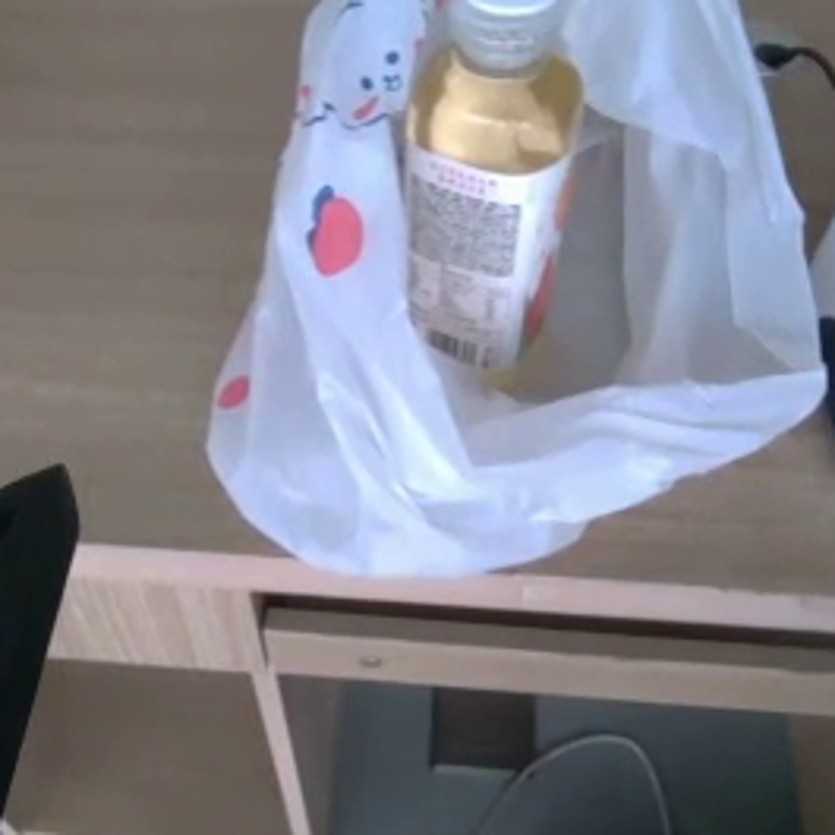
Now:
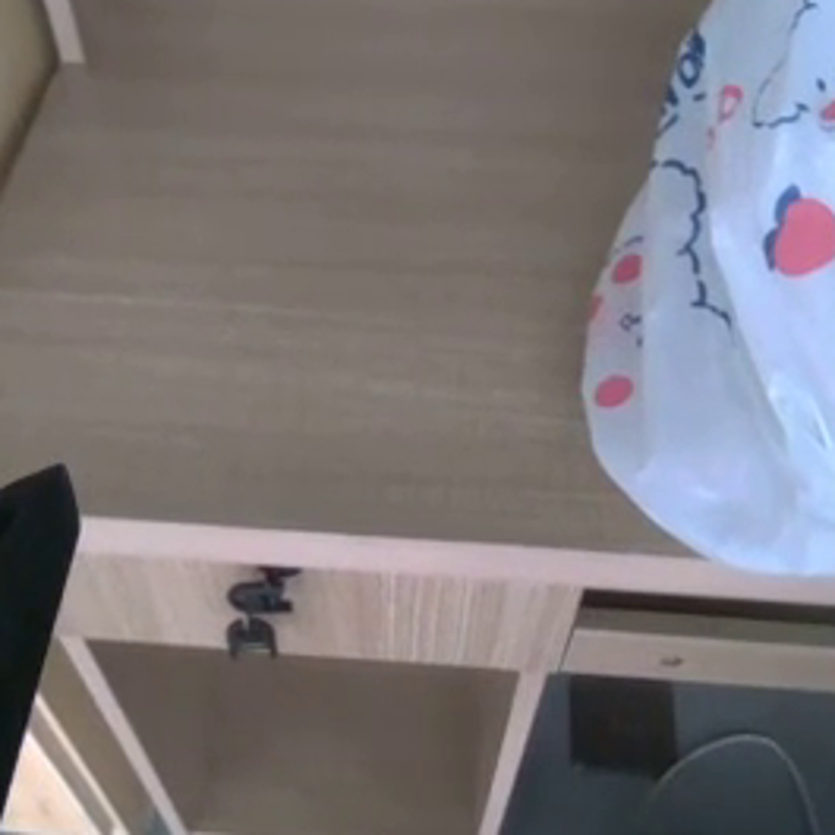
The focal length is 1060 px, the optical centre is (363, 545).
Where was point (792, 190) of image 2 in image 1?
[326, 189]
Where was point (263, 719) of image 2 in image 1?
[105, 720]
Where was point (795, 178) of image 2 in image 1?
[328, 177]
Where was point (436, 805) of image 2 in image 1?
[256, 805]
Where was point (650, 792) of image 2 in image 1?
[506, 794]
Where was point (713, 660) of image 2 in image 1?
[411, 660]
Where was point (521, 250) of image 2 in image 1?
[217, 251]
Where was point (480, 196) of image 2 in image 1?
[189, 198]
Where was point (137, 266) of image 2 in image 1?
out of view
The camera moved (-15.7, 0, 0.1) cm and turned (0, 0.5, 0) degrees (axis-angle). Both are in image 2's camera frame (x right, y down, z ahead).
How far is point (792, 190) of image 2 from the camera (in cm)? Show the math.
In image 1: (326, 189)
Lens distortion: small
Without the rotation = (326, 189) rotated by (0, -0.5, 0) degrees = (317, 189)
Disparity in x = 317 - 792 = -475 px
Pixels from centre = 317 - 363 = -46 px
Depth = (focal length × move right - pixels from centre × move ahead) / disparity = (1060 × (-15.7) - (-46) × 0.1) / (-475) = (-16642 - (-4.6)) / (-475) = -16637.4 / (-475) = 35.0 cm
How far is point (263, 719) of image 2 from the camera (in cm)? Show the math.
In image 1: (105, 720)
Lens distortion: small
Without the rotation = (105, 720) rotated by (0, -0.5, 0) degrees = (95, 720)
Disparity in x = 95 - 263 = -168 px
Pixels from centre = 95 - 363 = -268 px
Depth = (focal length × move right - pixels from centre × move ahead) / disparity = (1060 × (-15.7) - (-268) × 0.1) / (-168) = (-16642 - (-26.8)) / (-168) = -16615.2 / (-168) = 98.9 cm
